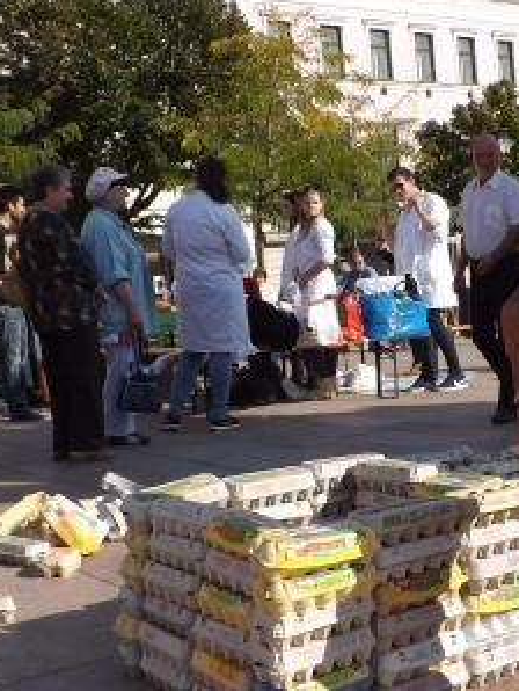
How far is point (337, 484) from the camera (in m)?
4.293
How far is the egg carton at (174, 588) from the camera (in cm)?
363.8
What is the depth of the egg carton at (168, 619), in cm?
366.6
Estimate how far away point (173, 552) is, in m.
3.623
